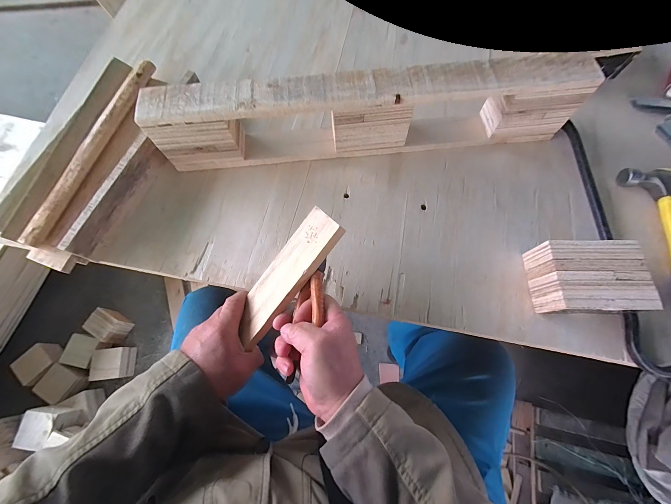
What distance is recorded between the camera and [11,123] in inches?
45.63

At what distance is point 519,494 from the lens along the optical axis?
830mm

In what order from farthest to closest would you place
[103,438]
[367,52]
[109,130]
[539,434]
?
[539,434] → [367,52] → [109,130] → [103,438]

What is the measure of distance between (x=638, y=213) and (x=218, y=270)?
670 mm

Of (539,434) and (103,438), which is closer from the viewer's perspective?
(103,438)

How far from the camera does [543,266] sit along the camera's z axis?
1.284ft

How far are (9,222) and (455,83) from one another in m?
0.70

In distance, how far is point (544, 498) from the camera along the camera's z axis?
2.401 ft

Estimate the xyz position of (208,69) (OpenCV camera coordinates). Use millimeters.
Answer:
(-265, -380, 596)

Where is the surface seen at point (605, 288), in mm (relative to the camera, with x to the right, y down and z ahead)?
(340, 46, 360)

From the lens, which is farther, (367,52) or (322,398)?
(367,52)

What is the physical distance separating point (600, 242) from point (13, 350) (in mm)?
1602

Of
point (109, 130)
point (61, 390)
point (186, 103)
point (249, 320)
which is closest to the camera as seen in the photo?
point (249, 320)

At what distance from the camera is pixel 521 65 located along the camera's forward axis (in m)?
0.42

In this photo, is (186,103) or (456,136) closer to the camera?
(186,103)

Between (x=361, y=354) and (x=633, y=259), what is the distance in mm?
779

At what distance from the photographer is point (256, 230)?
46.5 cm

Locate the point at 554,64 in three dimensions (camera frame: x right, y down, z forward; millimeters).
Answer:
(318, -272, 416)

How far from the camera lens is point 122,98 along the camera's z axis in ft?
1.63

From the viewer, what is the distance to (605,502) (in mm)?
718

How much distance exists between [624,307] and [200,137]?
621 millimetres

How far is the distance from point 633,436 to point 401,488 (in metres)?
0.88

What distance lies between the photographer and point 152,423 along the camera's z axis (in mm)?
279
